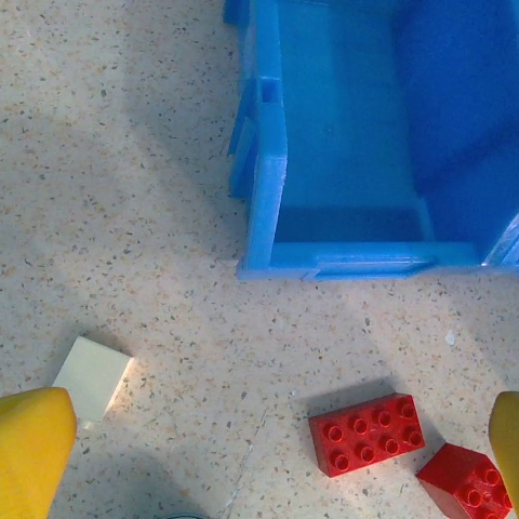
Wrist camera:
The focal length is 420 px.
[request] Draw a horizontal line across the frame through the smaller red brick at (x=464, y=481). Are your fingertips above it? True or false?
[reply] True
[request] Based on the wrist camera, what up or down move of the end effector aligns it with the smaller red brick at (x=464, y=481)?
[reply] Down 14.6 centimetres
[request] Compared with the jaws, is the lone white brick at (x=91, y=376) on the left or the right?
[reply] Left
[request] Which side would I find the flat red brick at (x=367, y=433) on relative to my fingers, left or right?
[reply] Right
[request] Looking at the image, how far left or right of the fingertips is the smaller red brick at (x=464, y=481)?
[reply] Right 10.4 centimetres
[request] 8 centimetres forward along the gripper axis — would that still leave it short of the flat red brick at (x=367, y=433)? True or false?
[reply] True
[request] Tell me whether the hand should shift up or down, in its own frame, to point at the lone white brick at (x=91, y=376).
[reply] Down
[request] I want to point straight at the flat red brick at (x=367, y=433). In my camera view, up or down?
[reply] Down
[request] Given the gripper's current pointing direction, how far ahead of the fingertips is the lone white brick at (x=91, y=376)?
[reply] Approximately 10.3 centimetres
